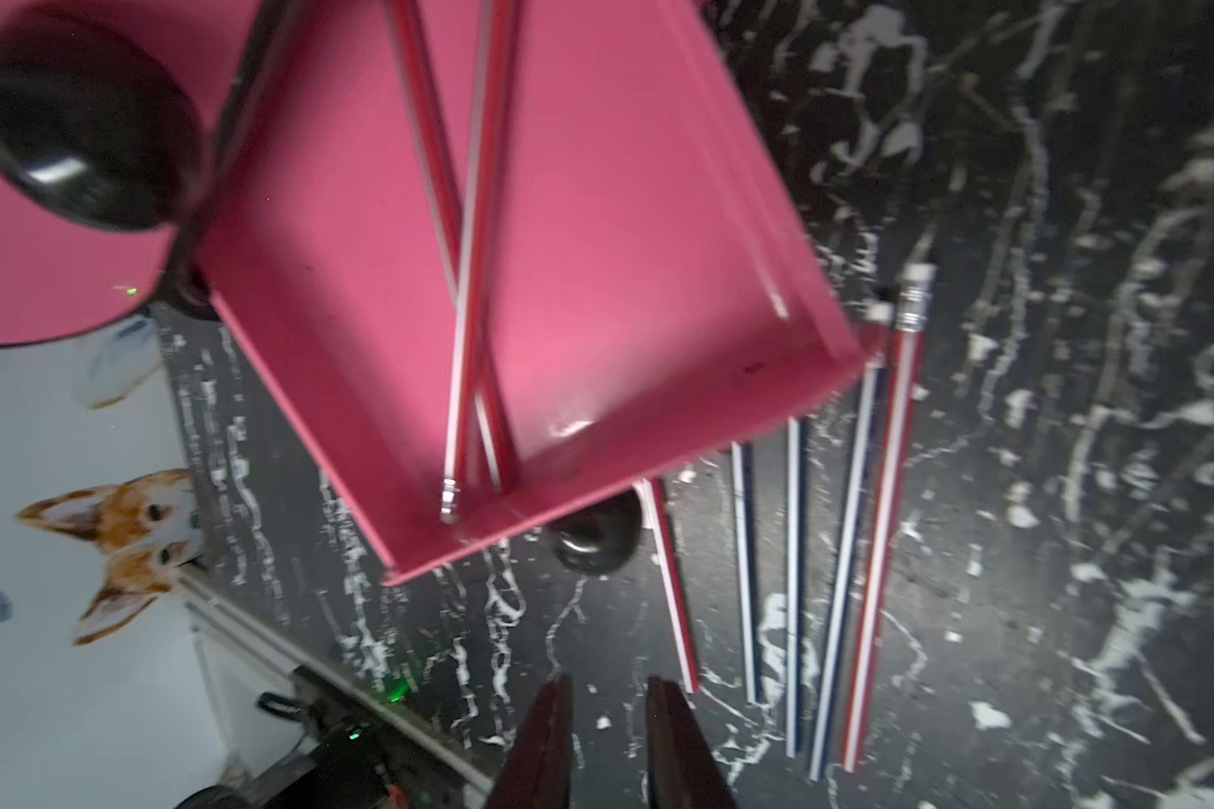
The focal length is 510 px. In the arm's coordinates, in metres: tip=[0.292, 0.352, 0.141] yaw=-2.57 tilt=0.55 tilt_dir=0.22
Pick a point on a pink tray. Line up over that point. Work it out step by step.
Pink tray: at (669, 330)
Spot straight below the gripper: (775, 473)
Gap right in the image ≈ -0.020 m
Gap up in the image ≈ 0.057 m
Image right, in the arm's axes = (cos(yaw), sin(yaw)) = (cos(-2.57), sin(-2.57)) = (-0.841, -0.541)
Image up, in the arm's axes = (-sin(yaw), cos(yaw)) = (0.541, -0.841)
Move = gap right × image right + gap up × image up = -0.020 × (-0.841, -0.541) + 0.057 × (0.541, -0.841) = (0.048, -0.037) m
New position = tip + move = (0.292, 0.352) + (0.048, -0.037) = (0.340, 0.315) m
Length of the move = √(0.048² + (-0.037)²) = 0.061 m
Lined up already (within 0.02 m)? 0.061 ≥ 0.02, so no
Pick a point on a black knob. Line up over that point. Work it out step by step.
Black knob: at (85, 120)
Spot straight below the gripper: (775, 473)
Gap right in the image ≈ -0.081 m
Gap up in the image ≈ 0.095 m
Image right, in the arm's axes = (cos(yaw), sin(yaw)) = (cos(-2.57), sin(-2.57)) = (-0.841, -0.541)
Image up, in the arm's axes = (-sin(yaw), cos(yaw)) = (0.541, -0.841)
Move = gap right × image right + gap up × image up = -0.081 × (-0.841, -0.541) + 0.095 × (0.541, -0.841) = (0.120, -0.036) m
New position = tip + move = (0.292, 0.352) + (0.120, -0.036) = (0.412, 0.316) m
Length of the move = √(0.120² + (-0.036)²) = 0.125 m
Lined up already (within 0.02 m)? 0.125 ≥ 0.02, so no
